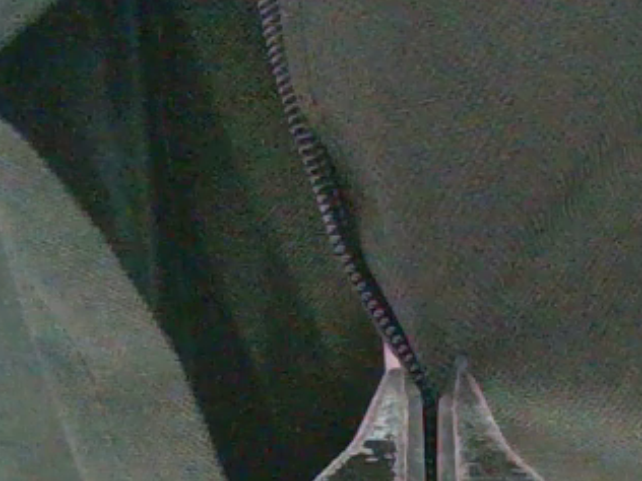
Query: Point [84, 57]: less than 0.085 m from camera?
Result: no
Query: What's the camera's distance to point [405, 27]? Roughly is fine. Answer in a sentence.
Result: In this image, the depth of point [405, 27] is roughly 0.17 m.
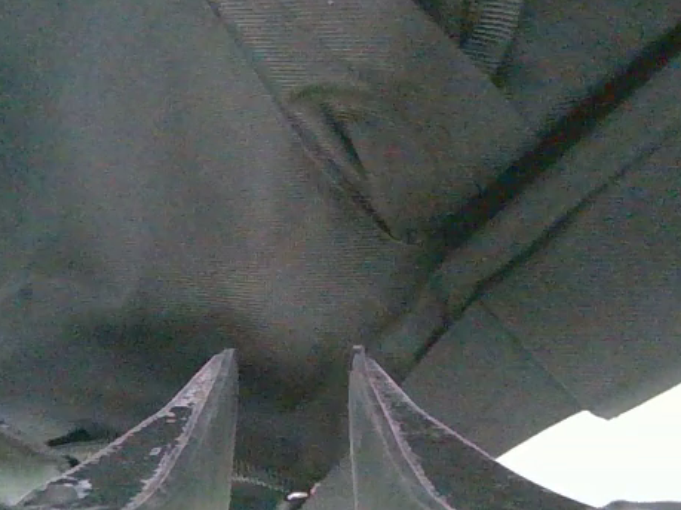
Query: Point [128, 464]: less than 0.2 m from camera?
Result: yes
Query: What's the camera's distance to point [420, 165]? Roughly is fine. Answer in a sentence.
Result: In this image, the depth of point [420, 165] is roughly 0.17 m.
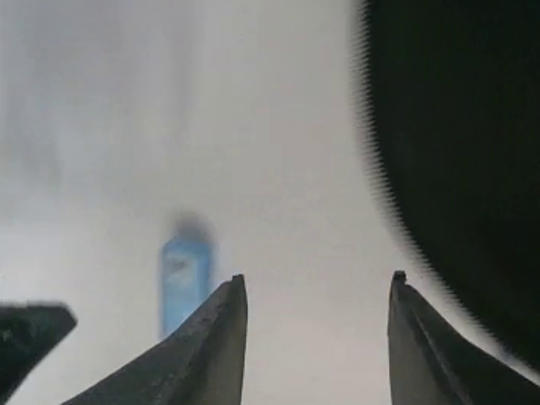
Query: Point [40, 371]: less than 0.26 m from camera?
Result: no
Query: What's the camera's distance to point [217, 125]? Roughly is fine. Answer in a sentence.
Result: In this image, the depth of point [217, 125] is roughly 0.33 m.
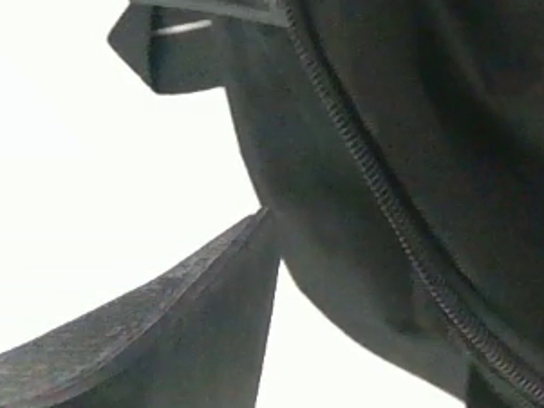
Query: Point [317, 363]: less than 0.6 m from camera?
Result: yes
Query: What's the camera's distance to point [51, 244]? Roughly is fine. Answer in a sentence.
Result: In this image, the depth of point [51, 244] is roughly 0.33 m.
